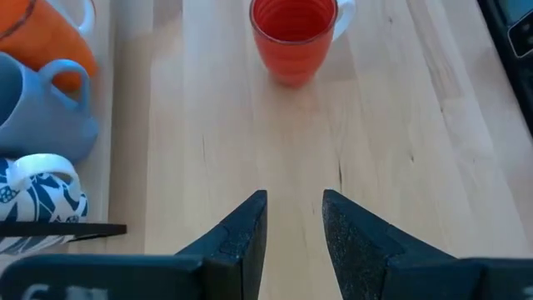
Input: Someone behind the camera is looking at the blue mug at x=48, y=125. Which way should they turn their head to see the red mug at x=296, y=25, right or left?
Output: Right.
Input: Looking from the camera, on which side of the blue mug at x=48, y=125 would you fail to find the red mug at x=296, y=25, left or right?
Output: Left.
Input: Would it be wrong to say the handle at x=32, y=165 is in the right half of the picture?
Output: Yes.
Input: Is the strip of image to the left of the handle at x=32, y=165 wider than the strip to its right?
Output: No.
